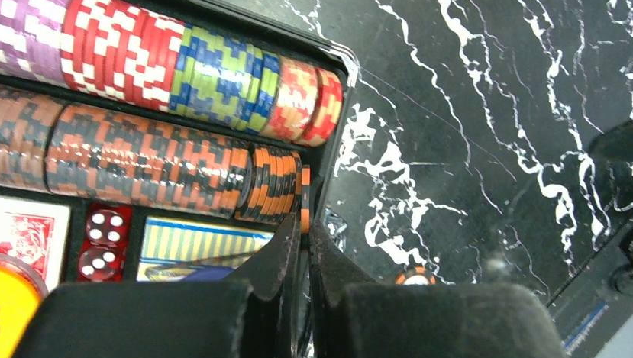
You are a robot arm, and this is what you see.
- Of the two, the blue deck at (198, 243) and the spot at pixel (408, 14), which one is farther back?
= spot at pixel (408, 14)
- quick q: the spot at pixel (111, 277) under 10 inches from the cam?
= Yes.
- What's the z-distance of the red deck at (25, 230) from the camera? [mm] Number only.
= 139
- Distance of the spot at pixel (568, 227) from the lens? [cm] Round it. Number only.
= 32
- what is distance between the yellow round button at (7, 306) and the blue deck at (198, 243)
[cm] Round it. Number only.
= 8
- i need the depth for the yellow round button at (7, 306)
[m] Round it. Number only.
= 0.13
